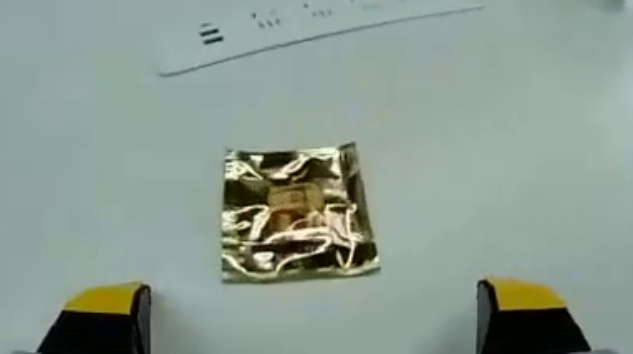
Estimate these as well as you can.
### On the screen, to get to the power strip, which vertical direction does the gold sachet need to take?
Up

### Horizontally in the image, is the gold sachet on the left or the right of the power strip?
Right

### Would you say the gold sachet is wider than 90 mm?
No

